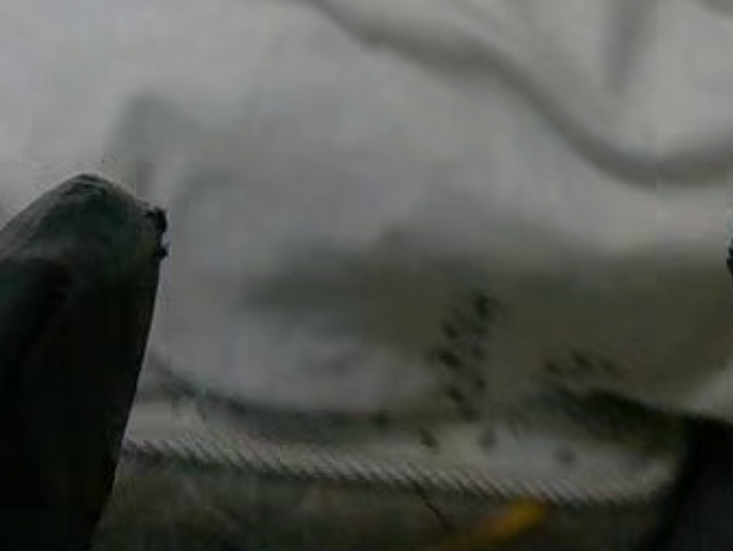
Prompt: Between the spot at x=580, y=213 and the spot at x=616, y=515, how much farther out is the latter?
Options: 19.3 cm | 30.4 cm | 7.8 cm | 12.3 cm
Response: 12.3 cm

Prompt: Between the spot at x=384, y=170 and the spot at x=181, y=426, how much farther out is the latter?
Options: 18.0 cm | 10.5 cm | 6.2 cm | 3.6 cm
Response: 6.2 cm

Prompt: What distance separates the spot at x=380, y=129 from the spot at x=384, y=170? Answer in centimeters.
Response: 1.2 cm

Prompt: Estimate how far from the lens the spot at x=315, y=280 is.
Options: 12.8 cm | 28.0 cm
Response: 28.0 cm

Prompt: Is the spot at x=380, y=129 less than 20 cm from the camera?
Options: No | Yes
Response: No

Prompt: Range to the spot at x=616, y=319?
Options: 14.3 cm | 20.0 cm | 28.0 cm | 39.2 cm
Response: 28.0 cm

